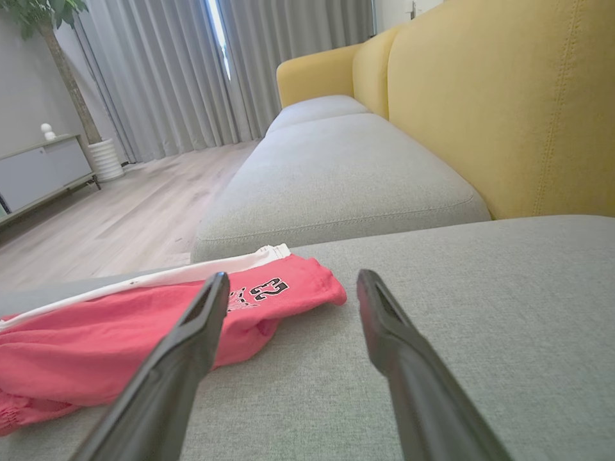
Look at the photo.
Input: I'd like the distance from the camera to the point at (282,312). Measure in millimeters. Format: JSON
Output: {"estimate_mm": 235}
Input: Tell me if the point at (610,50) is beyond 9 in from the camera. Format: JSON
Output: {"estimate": true}
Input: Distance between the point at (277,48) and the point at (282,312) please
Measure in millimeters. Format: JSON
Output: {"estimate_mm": 3482}
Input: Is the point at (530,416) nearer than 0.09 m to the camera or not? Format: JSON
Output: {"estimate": false}
